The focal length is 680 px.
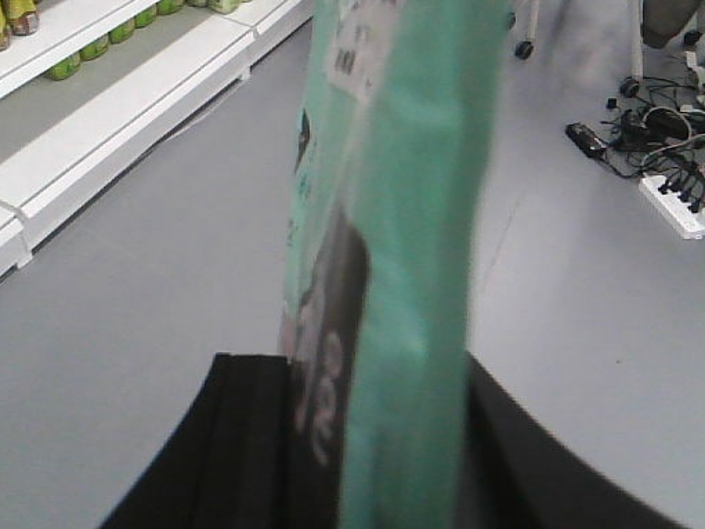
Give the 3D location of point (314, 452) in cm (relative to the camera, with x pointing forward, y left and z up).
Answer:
(9.2, 0.5, -2.5)

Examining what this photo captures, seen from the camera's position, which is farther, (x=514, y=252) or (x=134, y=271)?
(x=514, y=252)

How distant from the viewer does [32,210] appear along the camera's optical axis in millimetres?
1387

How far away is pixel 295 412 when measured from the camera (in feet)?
0.336

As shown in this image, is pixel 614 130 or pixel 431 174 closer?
pixel 431 174

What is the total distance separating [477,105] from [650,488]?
4.705 feet

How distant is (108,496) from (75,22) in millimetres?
936

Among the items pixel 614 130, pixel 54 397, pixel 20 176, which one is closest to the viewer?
pixel 54 397

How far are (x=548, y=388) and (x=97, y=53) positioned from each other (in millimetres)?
1350

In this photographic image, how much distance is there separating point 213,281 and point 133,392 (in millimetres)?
307

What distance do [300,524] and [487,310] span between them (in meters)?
1.502

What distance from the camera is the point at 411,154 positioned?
75 millimetres

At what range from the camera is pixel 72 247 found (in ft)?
5.011

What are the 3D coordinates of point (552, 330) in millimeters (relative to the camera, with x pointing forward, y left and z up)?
(1542, -442, -146)

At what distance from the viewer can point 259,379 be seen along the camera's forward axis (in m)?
0.110

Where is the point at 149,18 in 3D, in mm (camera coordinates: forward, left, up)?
(1837, 559, 679)

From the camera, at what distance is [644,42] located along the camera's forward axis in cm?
213.2

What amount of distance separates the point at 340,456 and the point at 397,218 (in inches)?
1.21

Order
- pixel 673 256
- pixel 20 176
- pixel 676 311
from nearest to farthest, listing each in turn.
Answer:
pixel 20 176 → pixel 676 311 → pixel 673 256

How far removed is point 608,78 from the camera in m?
2.263

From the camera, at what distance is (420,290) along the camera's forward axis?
7.3 cm

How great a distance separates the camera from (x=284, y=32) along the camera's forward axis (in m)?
2.107
